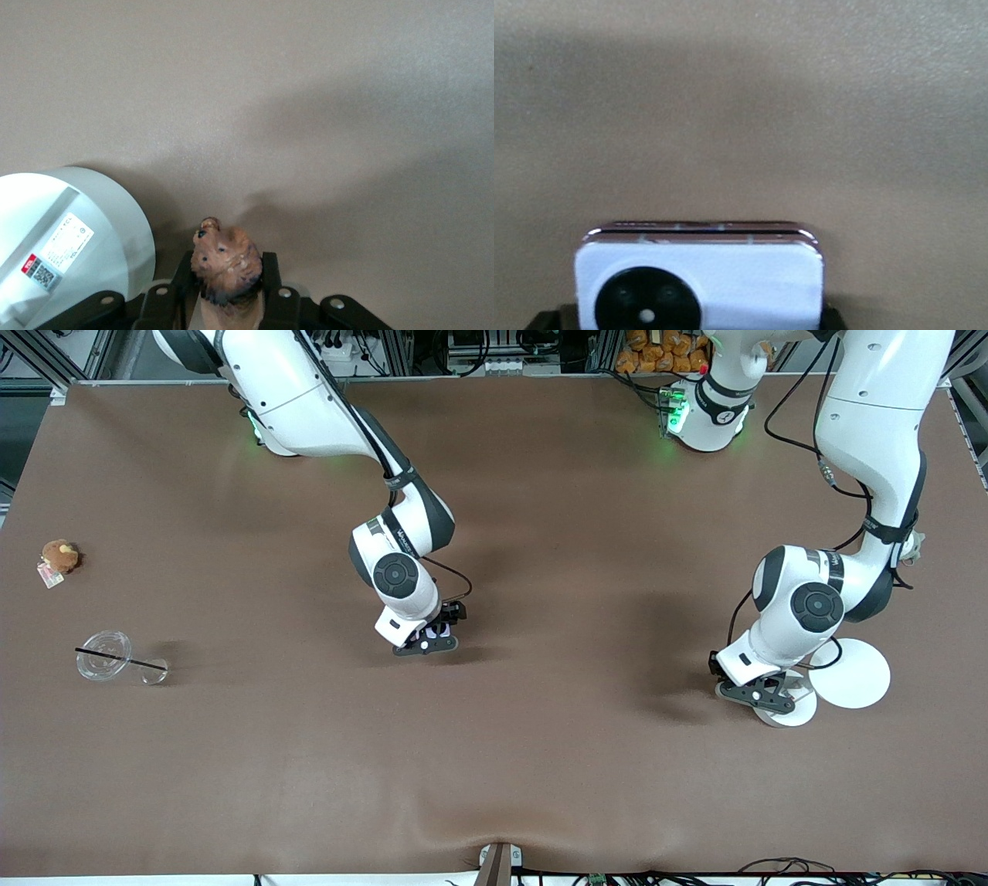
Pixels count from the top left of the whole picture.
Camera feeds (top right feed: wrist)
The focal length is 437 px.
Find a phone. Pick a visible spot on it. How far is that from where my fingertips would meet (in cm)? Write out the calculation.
Where the fingertips would meet: pixel (688, 318), depth ≈ 16.4 cm
Phone: pixel (698, 328), depth ≈ 12.6 cm
Forward = object depth - fingertip depth = 12.6 - 16.4 = -3.8 cm
Right of the fingertips ≈ 0.5 cm
Down from the fingertips ≈ -1.1 cm
Distance = √(forward² + right² + down²) = √((-3.8)² + 0.5² + (-1.1)²) = 4.0 cm
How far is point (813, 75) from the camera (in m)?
0.125
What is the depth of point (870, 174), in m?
0.130
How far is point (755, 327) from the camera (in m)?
0.127
